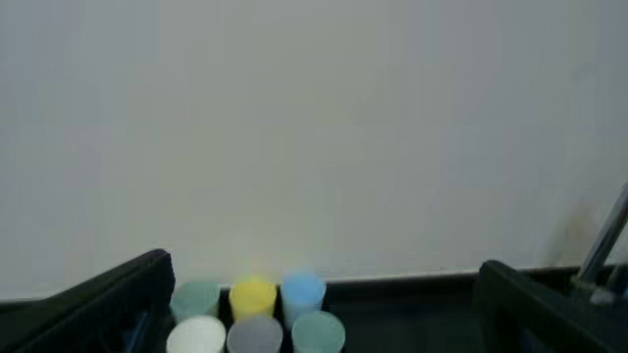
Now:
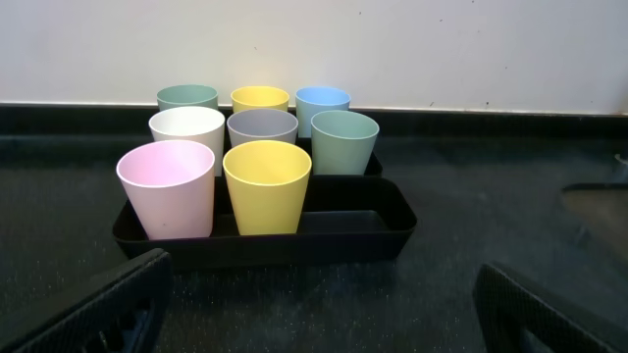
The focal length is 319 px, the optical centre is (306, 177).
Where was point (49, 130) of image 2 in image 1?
hidden
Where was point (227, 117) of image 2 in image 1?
[223, 301]
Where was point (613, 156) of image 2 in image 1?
hidden
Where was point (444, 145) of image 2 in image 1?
[411, 309]
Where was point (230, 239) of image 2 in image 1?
out of view
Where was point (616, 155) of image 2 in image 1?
hidden
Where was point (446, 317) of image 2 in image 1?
out of view
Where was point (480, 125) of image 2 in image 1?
[440, 288]
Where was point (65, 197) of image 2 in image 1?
out of view
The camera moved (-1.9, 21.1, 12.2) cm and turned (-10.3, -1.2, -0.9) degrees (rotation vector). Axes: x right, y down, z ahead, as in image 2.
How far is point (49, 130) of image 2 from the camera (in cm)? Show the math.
In image 1: hidden, so can't triangulate
Depth ≈ 49.2 cm
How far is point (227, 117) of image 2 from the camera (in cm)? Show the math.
In image 1: (223, 301)
Lens distortion: small
Corrected for the turn = (223, 301) rotated by (10.3, 1.2, 0.9) degrees = (233, 237)
Shift in y = 237 − 117 = 120 px
Pixels from centre = 237 − 177 = 60 px
Depth = (focal length × move down − pixels from centre × move ahead) / shift = (319 × 21.1 − 60 × 12.2) / 120 = (6730.9 − 732) / 120 = 5998.9 / 120 = 50.0 cm
